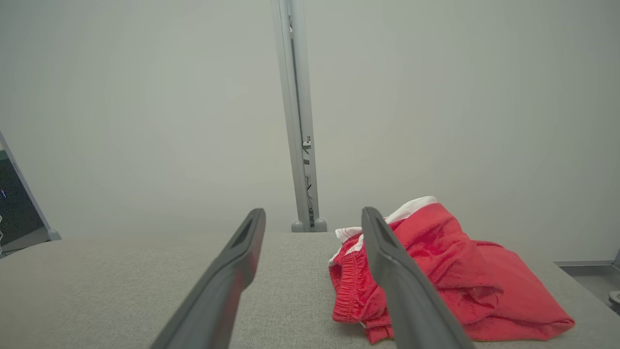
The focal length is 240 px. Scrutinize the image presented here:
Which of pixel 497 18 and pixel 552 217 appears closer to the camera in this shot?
pixel 497 18

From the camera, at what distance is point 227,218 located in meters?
0.773

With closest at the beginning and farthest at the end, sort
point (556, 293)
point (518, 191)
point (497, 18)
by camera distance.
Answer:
point (556, 293), point (497, 18), point (518, 191)

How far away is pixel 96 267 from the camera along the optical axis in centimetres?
41.3

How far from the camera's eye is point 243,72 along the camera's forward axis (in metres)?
0.617

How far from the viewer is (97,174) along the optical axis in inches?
29.82

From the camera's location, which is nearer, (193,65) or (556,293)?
(556,293)

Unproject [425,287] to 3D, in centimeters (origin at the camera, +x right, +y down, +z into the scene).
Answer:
(3.3, 2.7, 6.7)

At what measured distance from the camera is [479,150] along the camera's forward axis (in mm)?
625

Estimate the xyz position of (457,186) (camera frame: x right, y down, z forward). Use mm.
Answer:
(415, -22, 669)

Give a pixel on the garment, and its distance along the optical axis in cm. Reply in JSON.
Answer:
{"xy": [450, 277], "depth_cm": 22.9}

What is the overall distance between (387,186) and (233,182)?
46.1 cm

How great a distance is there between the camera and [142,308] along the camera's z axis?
0.303m

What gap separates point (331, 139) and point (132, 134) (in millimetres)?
582

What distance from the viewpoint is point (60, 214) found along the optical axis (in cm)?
84.0

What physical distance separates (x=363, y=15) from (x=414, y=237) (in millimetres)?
554

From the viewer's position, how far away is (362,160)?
676 millimetres

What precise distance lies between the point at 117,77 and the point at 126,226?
1.605ft
